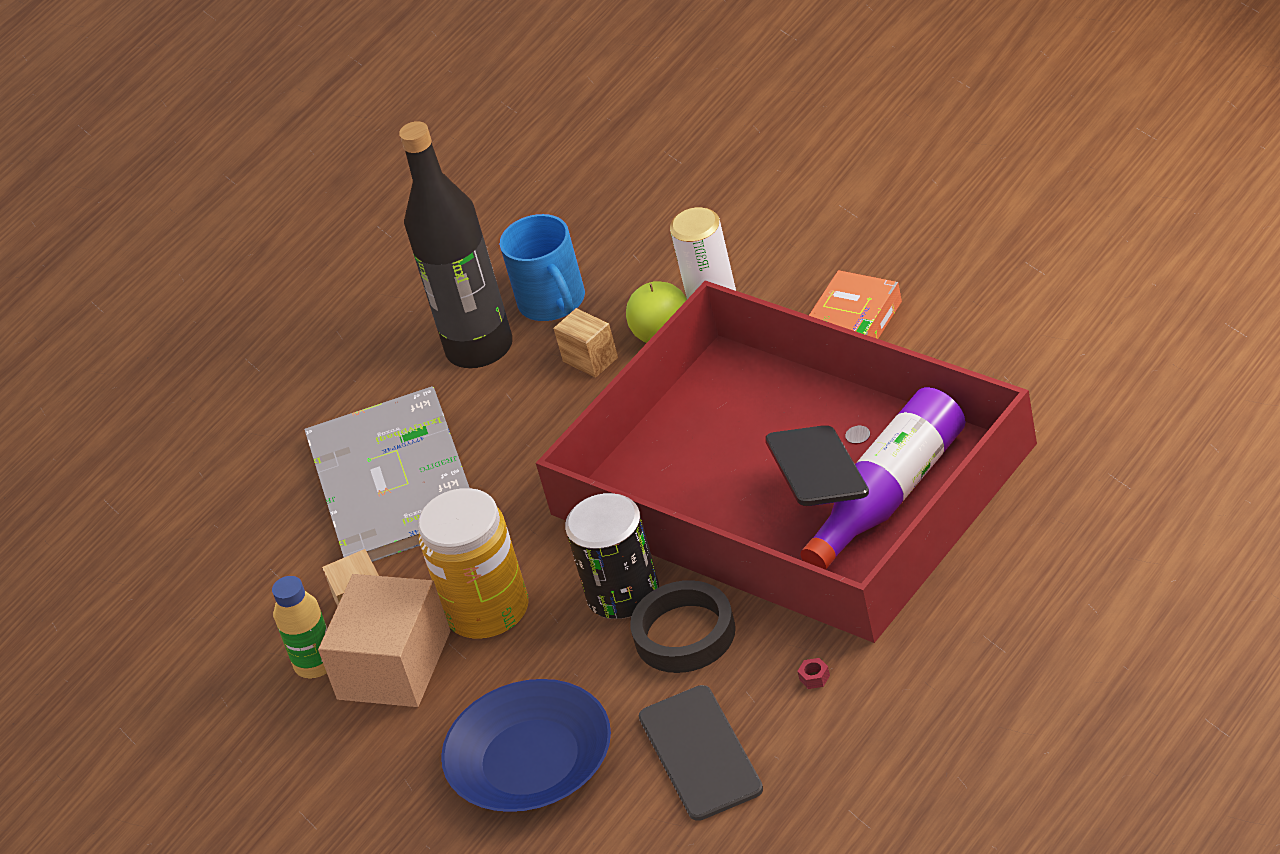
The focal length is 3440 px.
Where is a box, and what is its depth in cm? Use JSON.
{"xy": [384, 640], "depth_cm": 333.0}
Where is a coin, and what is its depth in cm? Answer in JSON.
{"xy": [857, 434], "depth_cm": 351.2}
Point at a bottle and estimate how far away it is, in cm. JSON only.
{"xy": [299, 626], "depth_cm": 336.8}
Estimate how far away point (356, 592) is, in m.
3.38
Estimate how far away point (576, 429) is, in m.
3.50
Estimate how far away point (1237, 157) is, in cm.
371.5
